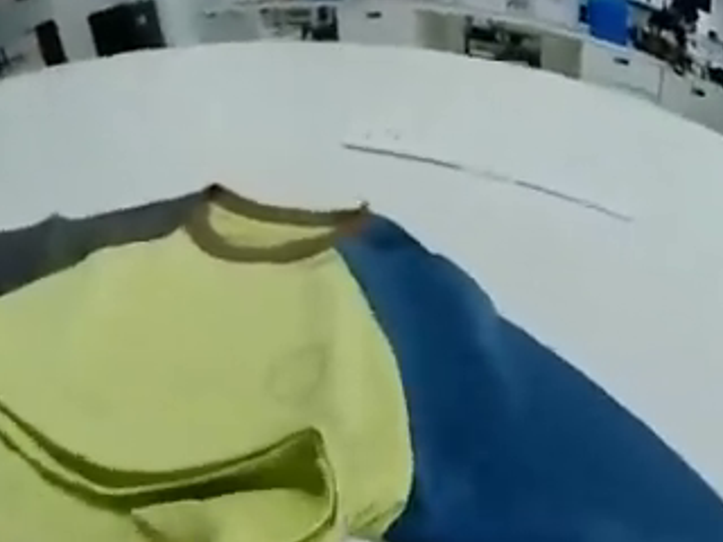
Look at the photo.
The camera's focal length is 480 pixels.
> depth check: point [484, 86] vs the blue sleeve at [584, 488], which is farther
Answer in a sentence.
Point [484, 86], it's more distant.
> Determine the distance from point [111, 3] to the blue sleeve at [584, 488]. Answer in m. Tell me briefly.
Best guess: 3.228 m.
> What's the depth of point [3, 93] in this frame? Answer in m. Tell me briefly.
Somewhere near 1.022 m.
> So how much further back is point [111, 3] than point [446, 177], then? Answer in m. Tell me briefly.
About 1.965 m.
